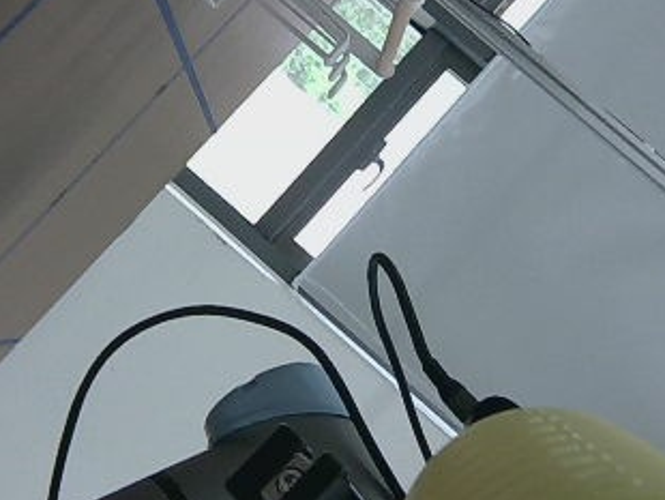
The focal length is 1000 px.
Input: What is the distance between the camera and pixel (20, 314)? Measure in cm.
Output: 127.7
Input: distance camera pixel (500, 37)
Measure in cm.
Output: 144.5
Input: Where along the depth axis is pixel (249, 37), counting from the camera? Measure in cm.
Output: 117.4
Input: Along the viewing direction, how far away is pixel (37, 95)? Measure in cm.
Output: 76.2
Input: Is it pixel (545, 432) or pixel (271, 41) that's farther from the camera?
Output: pixel (271, 41)
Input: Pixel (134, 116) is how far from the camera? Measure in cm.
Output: 102.8
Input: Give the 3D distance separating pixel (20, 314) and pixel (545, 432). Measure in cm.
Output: 119.2
